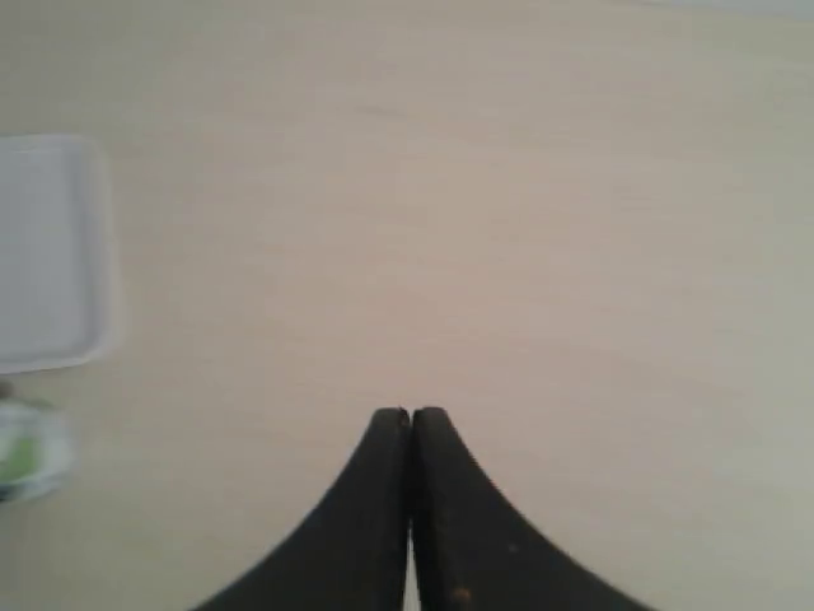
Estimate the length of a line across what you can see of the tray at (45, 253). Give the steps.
Actual size ≈ 19.3 cm
Edges: (57, 135), (57, 367)
Size in pixels = 367 - 135 = 232 px
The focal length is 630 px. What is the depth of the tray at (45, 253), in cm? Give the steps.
Depth = focal length * actual size / size in pixels = 630 * 19.3 / 232 = 52.4 cm
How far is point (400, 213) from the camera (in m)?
0.512
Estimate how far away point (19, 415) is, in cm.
39.1
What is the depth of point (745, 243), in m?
0.508
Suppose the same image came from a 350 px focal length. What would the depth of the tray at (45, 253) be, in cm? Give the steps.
Depth = focal length * actual size / size in pixels = 350 * 19.3 / 232 = 29.1 cm
